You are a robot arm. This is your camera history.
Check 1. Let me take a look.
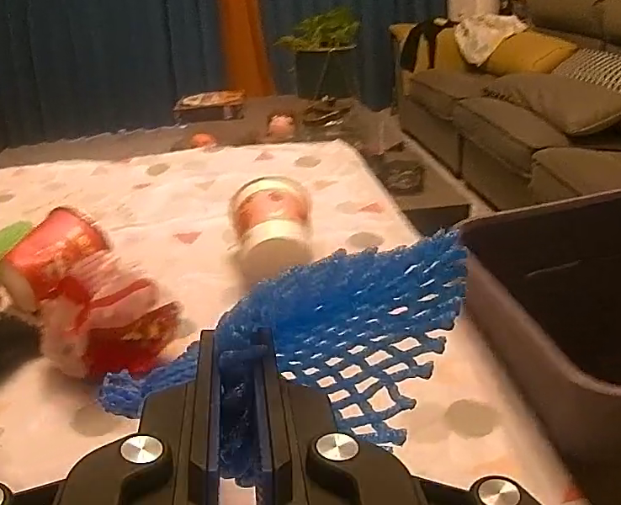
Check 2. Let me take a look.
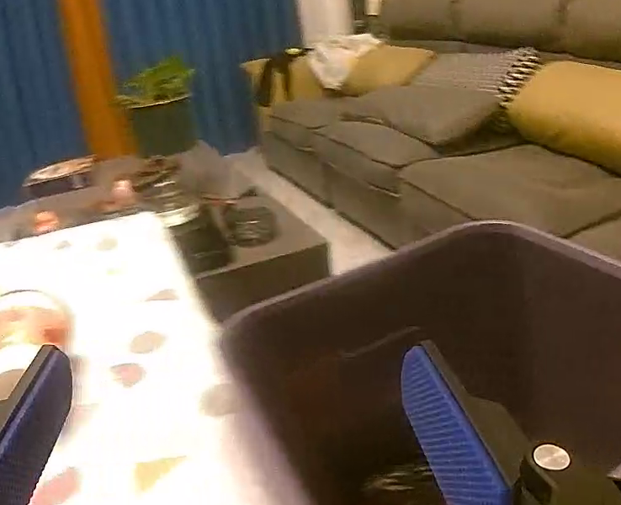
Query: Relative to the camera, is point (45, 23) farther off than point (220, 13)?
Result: no
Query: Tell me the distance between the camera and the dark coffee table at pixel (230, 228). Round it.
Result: 1.14 meters
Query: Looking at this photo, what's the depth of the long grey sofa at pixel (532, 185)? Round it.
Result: 1.26 meters
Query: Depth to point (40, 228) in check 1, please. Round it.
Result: 0.39 meters
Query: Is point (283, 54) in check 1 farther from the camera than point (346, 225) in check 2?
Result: yes
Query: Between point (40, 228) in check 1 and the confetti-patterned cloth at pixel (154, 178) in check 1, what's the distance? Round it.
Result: 0.25 meters
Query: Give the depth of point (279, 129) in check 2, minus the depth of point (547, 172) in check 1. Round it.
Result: 1.03 meters
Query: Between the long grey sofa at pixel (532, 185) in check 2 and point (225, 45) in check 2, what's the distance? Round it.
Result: 2.42 meters
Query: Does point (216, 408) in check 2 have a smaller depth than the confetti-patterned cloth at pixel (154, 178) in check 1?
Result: yes
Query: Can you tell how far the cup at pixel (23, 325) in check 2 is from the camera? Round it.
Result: 0.30 meters
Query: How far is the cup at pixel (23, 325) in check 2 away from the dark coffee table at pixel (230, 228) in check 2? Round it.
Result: 0.84 meters
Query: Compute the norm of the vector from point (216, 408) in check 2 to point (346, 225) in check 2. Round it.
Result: 1.78 meters
